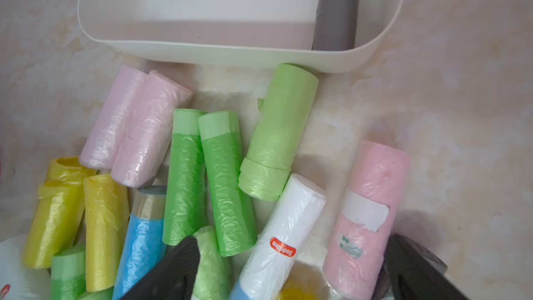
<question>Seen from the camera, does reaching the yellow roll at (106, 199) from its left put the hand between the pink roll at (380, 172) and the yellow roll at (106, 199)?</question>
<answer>no</answer>
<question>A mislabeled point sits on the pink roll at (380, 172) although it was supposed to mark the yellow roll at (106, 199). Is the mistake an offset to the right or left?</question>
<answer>right</answer>
